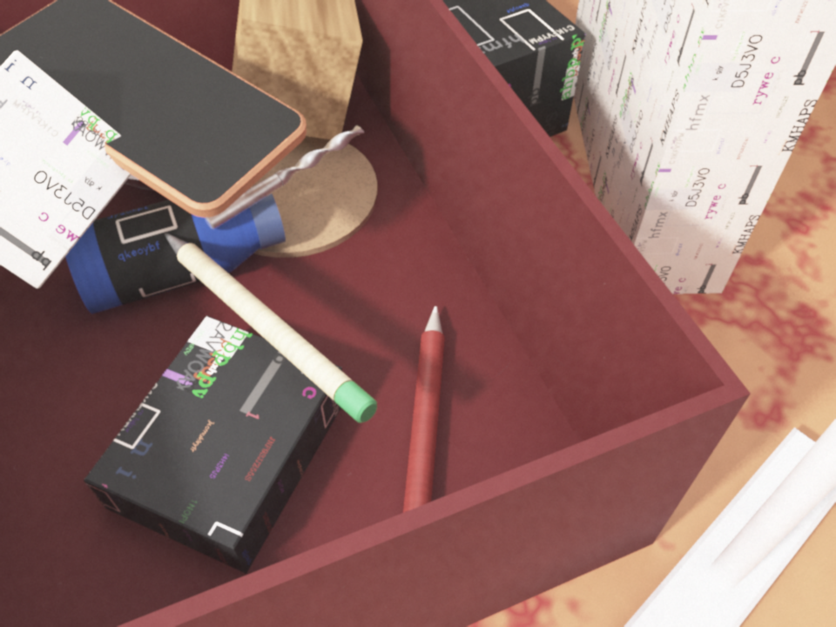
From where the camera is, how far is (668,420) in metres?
0.226

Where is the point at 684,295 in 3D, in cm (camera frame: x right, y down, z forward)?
(13.7, -0.9, 40.7)

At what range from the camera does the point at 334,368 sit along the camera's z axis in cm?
30.7

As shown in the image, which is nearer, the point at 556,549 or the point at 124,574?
the point at 556,549

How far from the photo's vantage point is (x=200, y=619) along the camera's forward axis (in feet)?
0.640

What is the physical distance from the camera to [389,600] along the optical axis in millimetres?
244

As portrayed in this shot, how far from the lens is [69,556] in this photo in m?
0.321

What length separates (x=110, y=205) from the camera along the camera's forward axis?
1.448 feet

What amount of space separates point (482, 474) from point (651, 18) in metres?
0.212

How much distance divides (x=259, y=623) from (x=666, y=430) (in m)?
0.126

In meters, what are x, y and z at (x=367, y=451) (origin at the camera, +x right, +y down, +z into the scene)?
(-0.022, 0.061, 0.350)

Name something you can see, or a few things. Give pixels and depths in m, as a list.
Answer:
- marker (425, 416): 0.348 m
- box (216, 445): 0.319 m

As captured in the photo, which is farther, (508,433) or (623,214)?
(623,214)

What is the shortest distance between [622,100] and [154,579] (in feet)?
1.005

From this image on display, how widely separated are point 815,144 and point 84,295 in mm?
422

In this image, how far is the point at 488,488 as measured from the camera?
21.4 centimetres

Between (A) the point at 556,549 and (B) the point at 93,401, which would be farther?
(B) the point at 93,401

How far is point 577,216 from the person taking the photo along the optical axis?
287mm
